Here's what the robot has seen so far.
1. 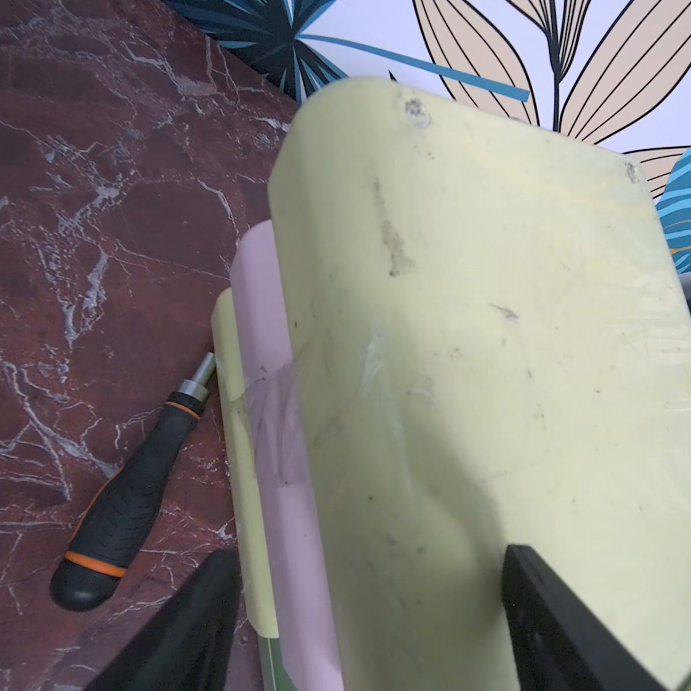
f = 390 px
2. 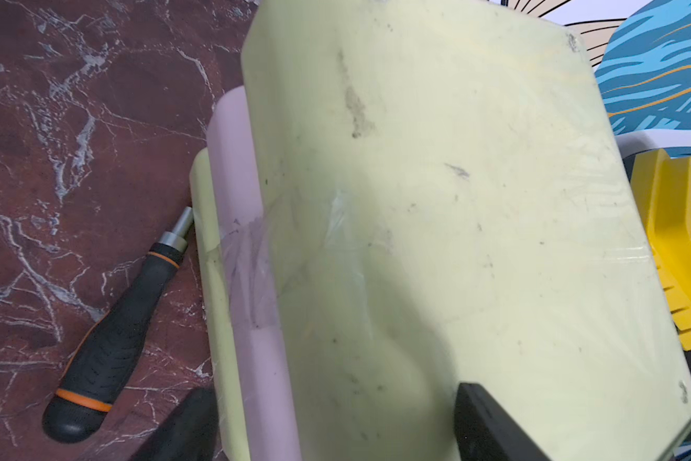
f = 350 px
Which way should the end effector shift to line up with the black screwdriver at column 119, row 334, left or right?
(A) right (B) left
B
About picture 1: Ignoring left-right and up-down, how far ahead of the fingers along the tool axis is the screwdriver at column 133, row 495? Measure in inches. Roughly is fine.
4 in.
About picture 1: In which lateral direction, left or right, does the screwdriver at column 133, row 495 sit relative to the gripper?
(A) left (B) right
A
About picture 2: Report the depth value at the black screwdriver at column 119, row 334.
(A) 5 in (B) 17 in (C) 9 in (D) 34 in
C
